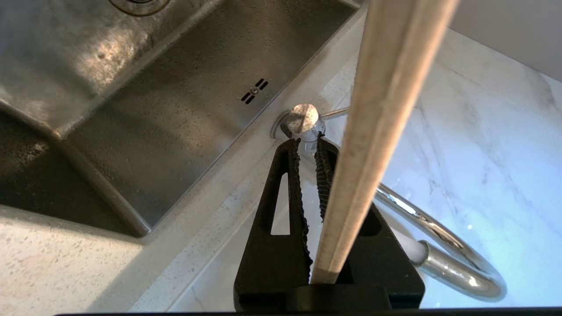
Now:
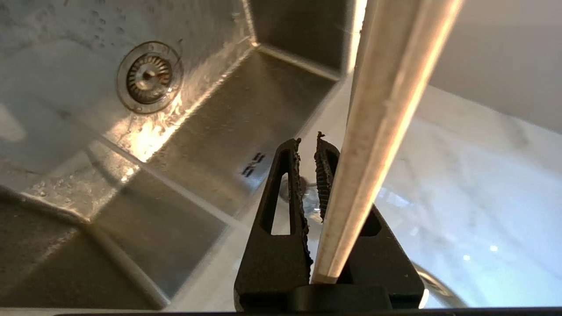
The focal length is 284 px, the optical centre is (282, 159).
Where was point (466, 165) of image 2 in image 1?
[484, 120]
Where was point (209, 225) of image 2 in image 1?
[200, 152]
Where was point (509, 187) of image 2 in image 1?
[528, 146]
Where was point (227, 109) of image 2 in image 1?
[229, 27]
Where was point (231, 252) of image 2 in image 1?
[223, 186]
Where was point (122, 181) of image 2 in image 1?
[101, 95]
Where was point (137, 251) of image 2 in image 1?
[116, 174]
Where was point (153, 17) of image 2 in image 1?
out of view
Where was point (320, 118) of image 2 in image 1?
[334, 49]
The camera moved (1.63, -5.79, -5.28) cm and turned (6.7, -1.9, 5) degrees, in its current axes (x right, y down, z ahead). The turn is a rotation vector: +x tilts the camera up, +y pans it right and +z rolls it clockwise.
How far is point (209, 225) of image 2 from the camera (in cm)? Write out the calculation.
In image 1: (200, 152)
Lens distortion: small
With the camera's turn undone = (200, 152) rotated by (-6.7, 1.9, -5) degrees = (211, 192)
Shift in y = 192 - 225 = -33 px
Pixels from centre = 192 - 159 = 33 px
Depth = (focal length · move down - pixels from centre · move ahead) / shift = (284 · (-5.79) - 33 · (-5.28)) / (-33) = (-1644.36 - (-174.24)) / (-33) = -1470.12 / (-33) = 44.5 cm
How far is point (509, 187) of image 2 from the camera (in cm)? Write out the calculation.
In image 1: (528, 146)
Lens distortion: too large to triangulate
Estimated depth ≈ 52.8 cm
